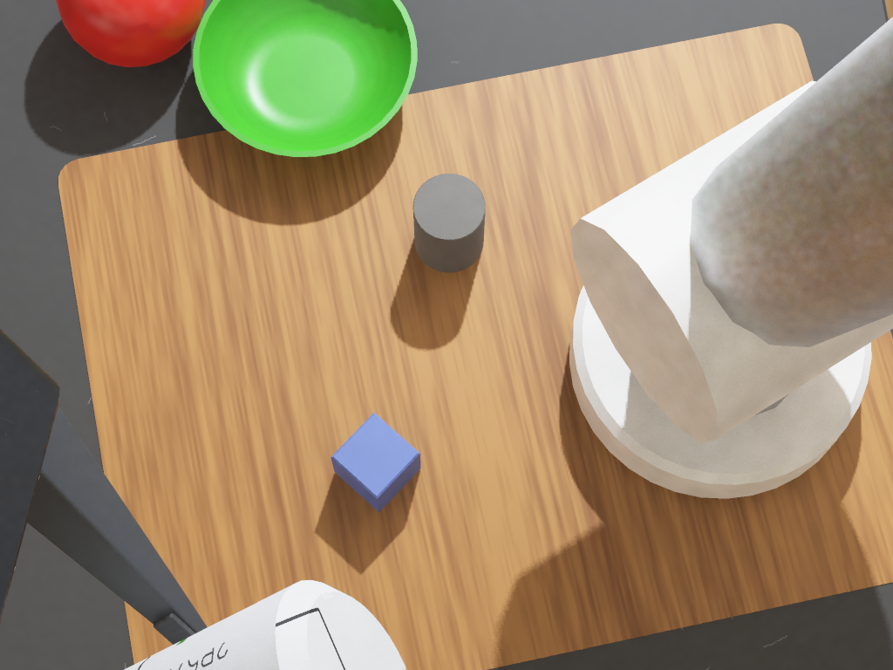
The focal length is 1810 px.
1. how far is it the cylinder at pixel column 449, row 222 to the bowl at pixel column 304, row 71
13 cm
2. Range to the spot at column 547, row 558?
84 cm
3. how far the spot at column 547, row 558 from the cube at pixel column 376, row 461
9 cm
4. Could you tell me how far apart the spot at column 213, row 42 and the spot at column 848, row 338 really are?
36 cm
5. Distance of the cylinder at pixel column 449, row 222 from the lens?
84 cm
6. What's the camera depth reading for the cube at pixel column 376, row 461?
82 cm
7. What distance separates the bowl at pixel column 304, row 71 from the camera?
91 cm
